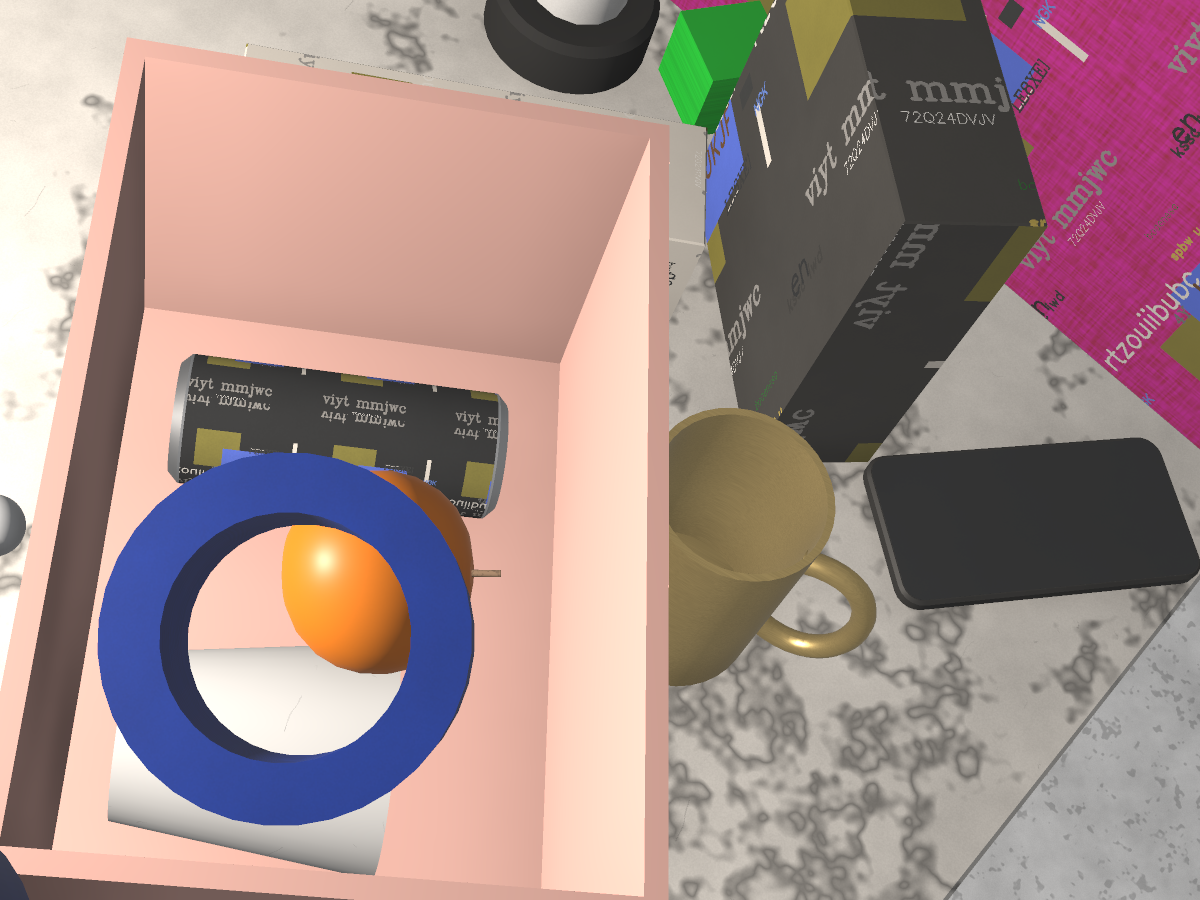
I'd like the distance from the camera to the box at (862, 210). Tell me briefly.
The camera sees the box at (862, 210) at a depth of 67.9 cm.
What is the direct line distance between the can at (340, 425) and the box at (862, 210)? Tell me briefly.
Between the can at (340, 425) and the box at (862, 210), the distance is 22.2 cm.
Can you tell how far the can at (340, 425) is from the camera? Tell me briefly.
The can at (340, 425) sits 70.9 cm from the camera.
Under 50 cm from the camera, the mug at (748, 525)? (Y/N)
N
